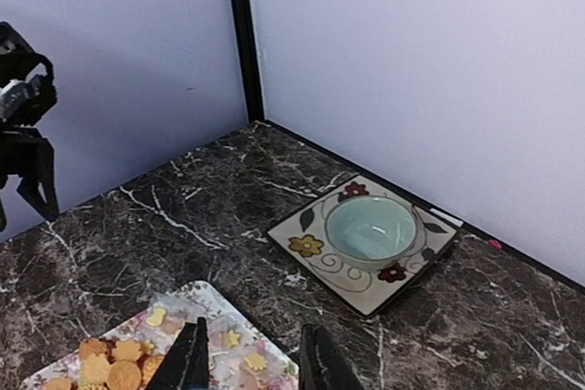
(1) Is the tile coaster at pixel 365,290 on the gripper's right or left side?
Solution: right
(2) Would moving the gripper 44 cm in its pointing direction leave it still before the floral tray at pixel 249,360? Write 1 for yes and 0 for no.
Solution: 0
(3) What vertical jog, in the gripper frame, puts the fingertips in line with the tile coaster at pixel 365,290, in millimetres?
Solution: 271 down
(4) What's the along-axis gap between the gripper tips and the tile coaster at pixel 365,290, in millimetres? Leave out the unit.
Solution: 264
